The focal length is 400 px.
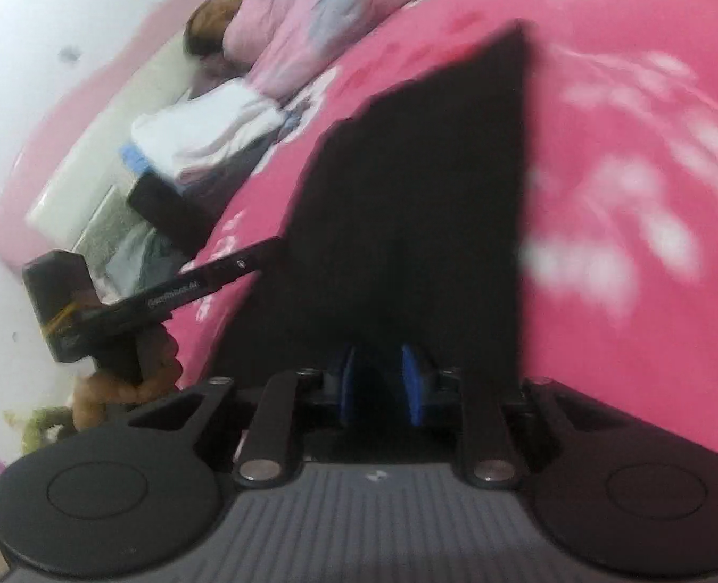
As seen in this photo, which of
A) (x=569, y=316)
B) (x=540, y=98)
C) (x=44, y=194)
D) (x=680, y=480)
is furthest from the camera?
(x=44, y=194)

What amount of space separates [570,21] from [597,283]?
237mm

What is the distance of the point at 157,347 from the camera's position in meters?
0.281

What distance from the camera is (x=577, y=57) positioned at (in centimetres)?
18.8

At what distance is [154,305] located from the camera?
24.9 cm

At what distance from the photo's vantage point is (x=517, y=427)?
77 mm

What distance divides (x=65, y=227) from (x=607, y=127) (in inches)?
49.94

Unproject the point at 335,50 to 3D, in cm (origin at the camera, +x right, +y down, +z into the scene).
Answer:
(-5.1, -47.1, 68.1)

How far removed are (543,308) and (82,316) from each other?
0.940 ft

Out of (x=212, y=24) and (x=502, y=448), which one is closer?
(x=502, y=448)

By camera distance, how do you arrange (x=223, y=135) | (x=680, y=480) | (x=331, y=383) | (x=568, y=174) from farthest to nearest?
1. (x=223, y=135)
2. (x=568, y=174)
3. (x=331, y=383)
4. (x=680, y=480)

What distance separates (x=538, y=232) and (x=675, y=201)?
2.36 inches

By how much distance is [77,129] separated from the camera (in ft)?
3.133

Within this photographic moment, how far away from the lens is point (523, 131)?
189 millimetres

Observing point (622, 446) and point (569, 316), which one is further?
point (569, 316)

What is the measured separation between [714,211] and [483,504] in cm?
11.8

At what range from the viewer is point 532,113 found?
19.2cm

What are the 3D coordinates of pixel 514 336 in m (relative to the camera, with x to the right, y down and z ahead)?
(0.055, 0.017, 0.134)

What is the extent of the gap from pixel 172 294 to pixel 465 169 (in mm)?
207

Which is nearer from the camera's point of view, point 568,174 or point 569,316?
point 569,316

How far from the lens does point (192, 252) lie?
2.041 feet

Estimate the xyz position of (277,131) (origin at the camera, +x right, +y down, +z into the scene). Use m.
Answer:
(-0.149, -0.286, 0.666)

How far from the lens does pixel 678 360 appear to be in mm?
84
